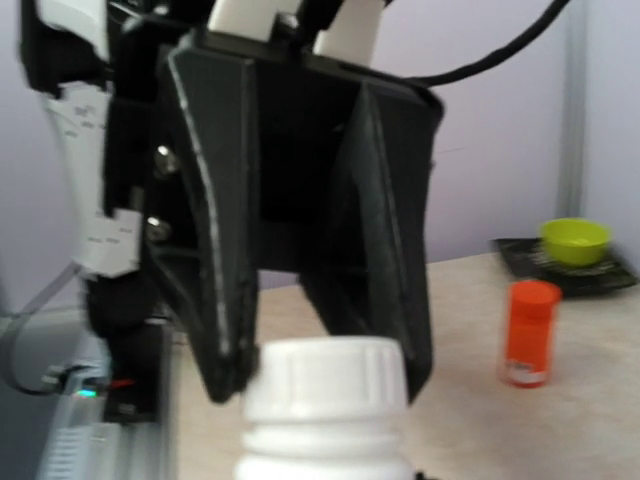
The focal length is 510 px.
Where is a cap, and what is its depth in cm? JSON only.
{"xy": [327, 379], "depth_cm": 7.8}
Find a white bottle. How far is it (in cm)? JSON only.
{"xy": [325, 399], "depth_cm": 7.6}
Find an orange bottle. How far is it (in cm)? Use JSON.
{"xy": [536, 299], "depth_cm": 48.6}
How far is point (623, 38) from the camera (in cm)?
71.4
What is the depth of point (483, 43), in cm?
78.7
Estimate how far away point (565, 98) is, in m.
0.851
